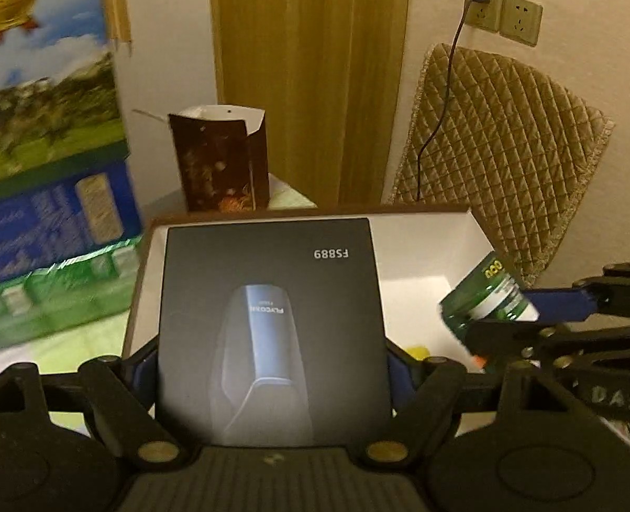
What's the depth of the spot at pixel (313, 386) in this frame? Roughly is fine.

11 cm.

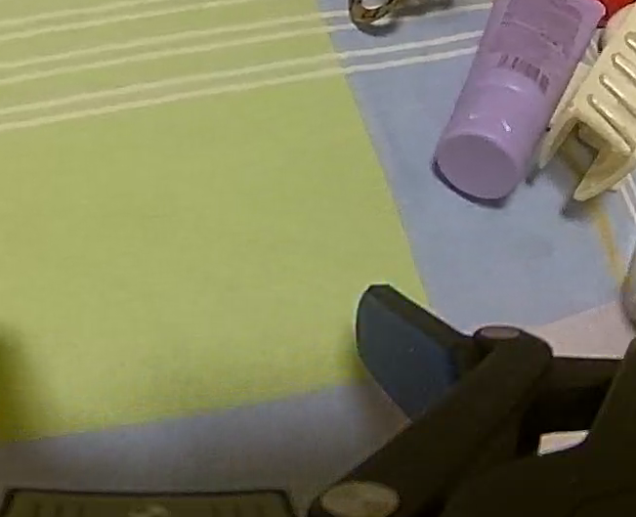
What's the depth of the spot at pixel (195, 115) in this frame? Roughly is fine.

22 cm.

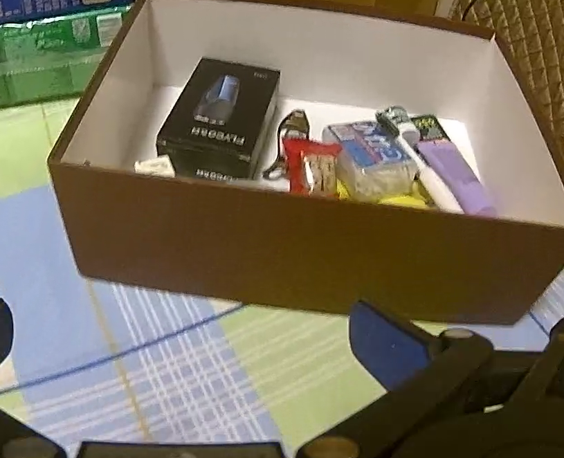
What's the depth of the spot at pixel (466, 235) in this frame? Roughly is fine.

29 cm.

